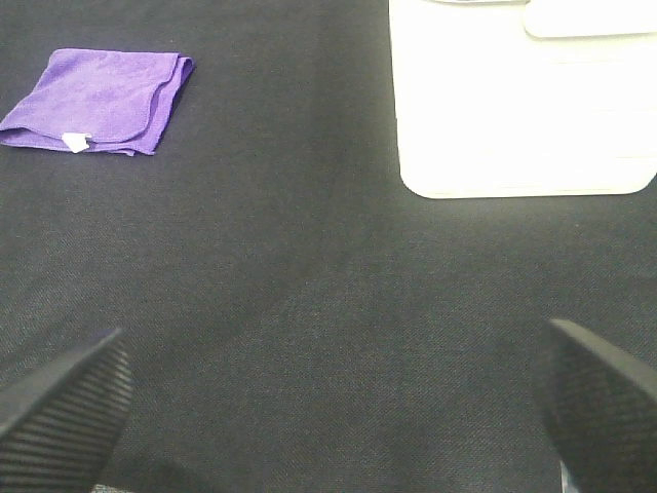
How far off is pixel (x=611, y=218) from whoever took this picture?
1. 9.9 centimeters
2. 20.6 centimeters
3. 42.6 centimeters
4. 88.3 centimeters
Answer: 3.
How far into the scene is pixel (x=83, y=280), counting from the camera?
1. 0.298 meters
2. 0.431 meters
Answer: 2.
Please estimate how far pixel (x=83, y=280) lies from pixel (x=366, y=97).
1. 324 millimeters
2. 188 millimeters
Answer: 1.
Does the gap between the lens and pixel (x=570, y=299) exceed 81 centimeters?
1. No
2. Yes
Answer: 1.
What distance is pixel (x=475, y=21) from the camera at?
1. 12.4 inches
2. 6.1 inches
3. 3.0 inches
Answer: 1.
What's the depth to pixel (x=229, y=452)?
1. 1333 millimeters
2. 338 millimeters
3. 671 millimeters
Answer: 2.
